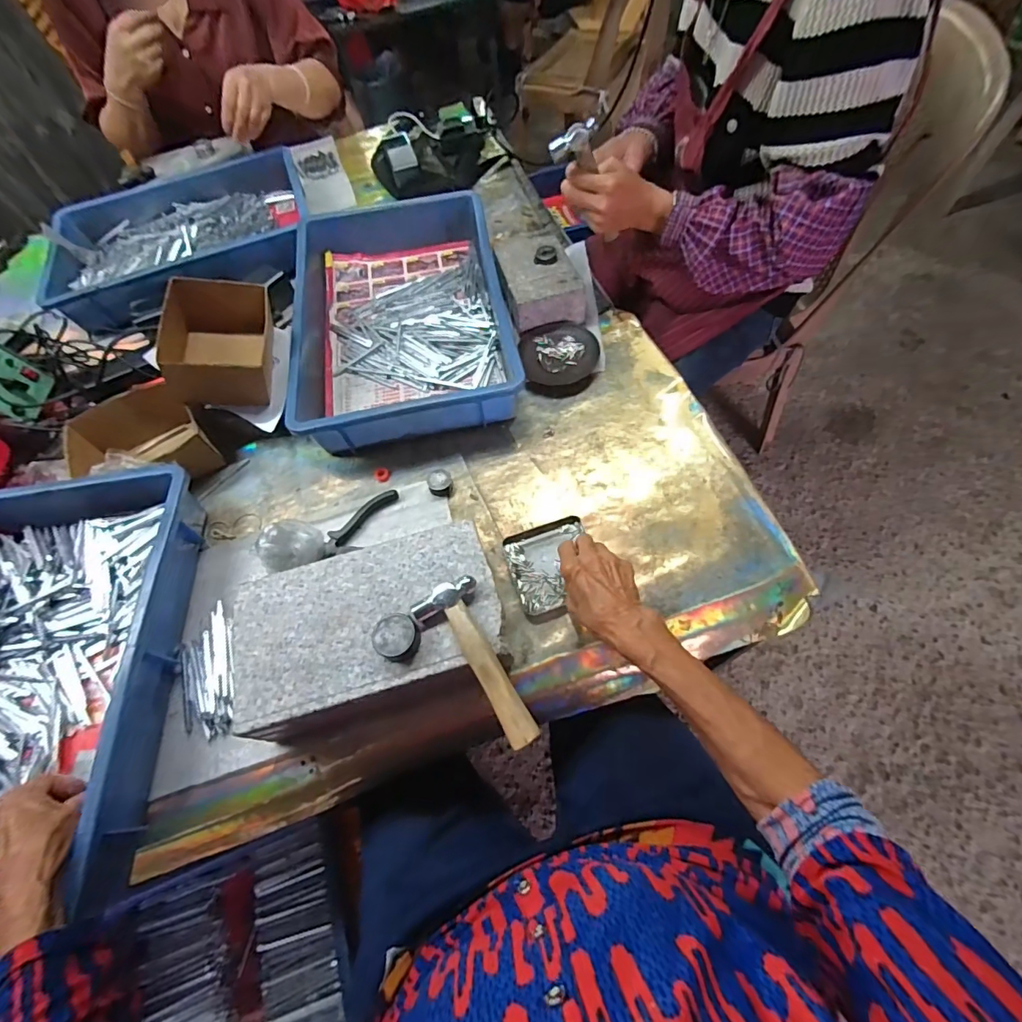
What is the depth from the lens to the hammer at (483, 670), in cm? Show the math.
Opposite edges: (442, 583), (516, 751)
Physical size parallel to the image plane ≈ 15.5 cm
Size in pixels = √((516 − 442)² + (751 − 583)²) = 184 px
Focal length ≈ 480 px
Distance from the camera = focal length × physical size ÷ size in pixels = 480 × 15.5 ÷ 184 = 40.4 cm
